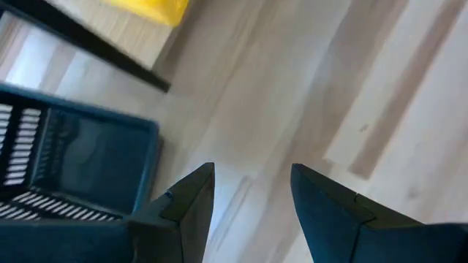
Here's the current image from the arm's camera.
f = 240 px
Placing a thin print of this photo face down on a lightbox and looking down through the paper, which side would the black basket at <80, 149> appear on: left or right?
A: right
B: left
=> A
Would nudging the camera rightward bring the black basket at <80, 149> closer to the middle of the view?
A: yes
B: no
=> B
